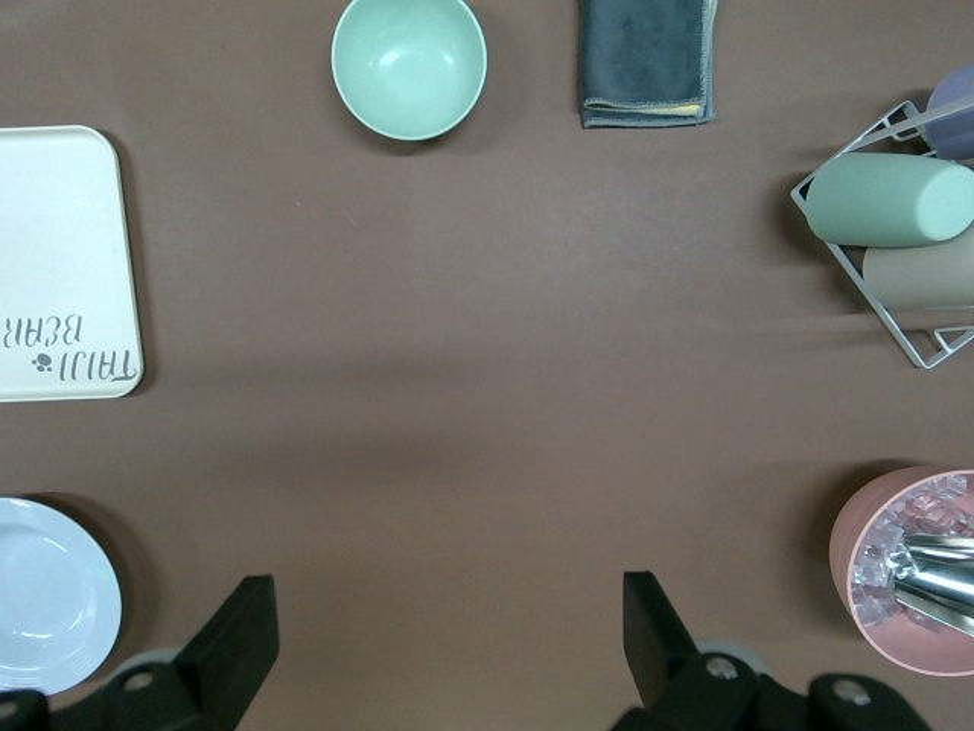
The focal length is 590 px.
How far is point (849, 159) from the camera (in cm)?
49.2
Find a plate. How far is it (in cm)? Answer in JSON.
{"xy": [58, 582], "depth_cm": 62.4}
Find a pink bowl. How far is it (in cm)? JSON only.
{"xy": [935, 654], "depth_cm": 56.6}
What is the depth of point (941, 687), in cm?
63.1
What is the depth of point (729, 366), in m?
0.591
